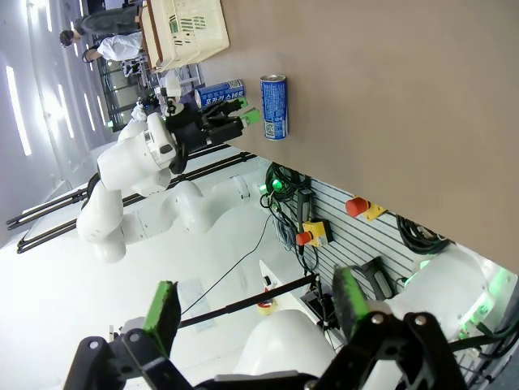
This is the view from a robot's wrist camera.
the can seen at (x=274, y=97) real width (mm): 51
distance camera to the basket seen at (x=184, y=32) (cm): 68.8
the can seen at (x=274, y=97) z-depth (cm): 56.5
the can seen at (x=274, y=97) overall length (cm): 13.8
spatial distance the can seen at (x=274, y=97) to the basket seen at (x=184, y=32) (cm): 36.4
